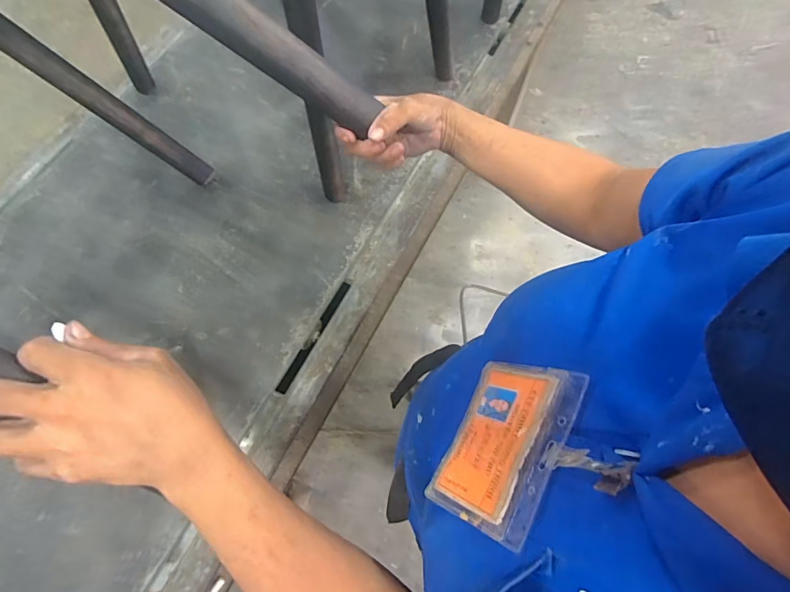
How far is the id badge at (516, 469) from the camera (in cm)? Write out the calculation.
Edge pixels: (554, 368), (476, 528)
Actual size ≈ 10.9 cm
Size in pixels = √((554 − 476)² + (528 − 368)²) = 178 px
Focal length ≈ 420 px
Depth = focal length × actual size ÷ size in pixels = 420 × 10.9 ÷ 178 = 25.7 cm
